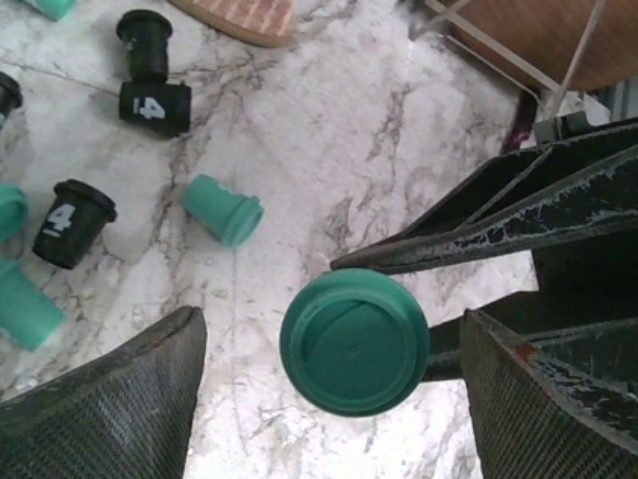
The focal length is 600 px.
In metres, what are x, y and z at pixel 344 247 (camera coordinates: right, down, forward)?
(0.018, 0.006, 0.415)

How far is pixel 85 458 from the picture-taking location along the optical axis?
3.23 inches

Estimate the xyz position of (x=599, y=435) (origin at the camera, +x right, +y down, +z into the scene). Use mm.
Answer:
(35, 24, 72)

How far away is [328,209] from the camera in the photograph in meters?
0.42

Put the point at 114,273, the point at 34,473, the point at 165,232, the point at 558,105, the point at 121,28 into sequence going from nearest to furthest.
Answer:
the point at 34,473 < the point at 114,273 < the point at 165,232 < the point at 121,28 < the point at 558,105

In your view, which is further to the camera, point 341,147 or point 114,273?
point 341,147

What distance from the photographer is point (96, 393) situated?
9.2cm

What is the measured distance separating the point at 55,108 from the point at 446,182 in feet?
0.96

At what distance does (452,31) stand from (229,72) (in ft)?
0.74

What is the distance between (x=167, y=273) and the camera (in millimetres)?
355

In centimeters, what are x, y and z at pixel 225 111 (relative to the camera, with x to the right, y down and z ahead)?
(-6.6, -9.0, 42.2)

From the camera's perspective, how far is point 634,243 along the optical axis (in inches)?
6.72

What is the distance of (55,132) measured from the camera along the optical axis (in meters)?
0.36

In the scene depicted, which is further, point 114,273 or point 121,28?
point 121,28

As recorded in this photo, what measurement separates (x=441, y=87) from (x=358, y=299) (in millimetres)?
433

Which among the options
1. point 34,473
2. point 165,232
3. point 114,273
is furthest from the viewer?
point 165,232

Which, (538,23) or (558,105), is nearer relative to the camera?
(538,23)

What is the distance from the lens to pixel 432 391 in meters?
0.39

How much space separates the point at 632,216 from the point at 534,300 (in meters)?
0.05

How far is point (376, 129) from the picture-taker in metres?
0.48

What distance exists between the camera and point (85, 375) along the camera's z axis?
9.9 cm

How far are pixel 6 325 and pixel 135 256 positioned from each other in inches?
3.26

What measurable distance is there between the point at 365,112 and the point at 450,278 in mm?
149
